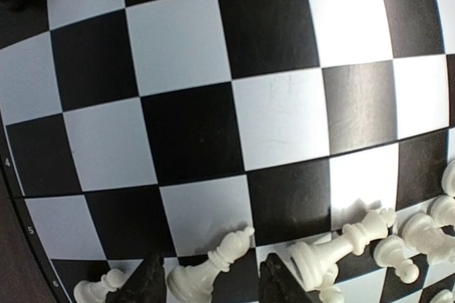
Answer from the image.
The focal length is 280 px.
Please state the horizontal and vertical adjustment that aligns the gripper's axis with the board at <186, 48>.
Left: 0.009 meters, up: 0.072 meters.
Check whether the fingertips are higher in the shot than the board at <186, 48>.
No.
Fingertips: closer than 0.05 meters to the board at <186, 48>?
No.
